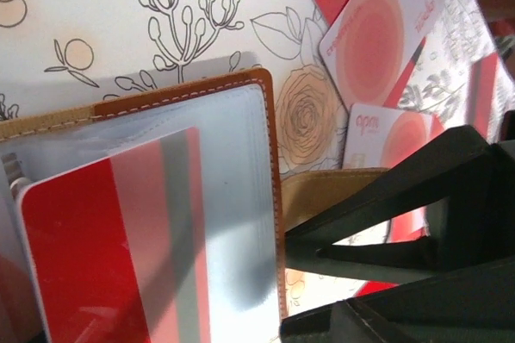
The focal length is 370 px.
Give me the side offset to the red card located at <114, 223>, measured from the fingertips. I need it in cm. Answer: Approximately 2.4cm left.
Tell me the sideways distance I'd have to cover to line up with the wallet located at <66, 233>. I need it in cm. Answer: 3.2cm left, more or less.
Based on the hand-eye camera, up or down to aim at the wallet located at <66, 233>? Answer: Up, in the camera frame.
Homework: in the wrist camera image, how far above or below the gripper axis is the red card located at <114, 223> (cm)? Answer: Should be 2.9cm up.
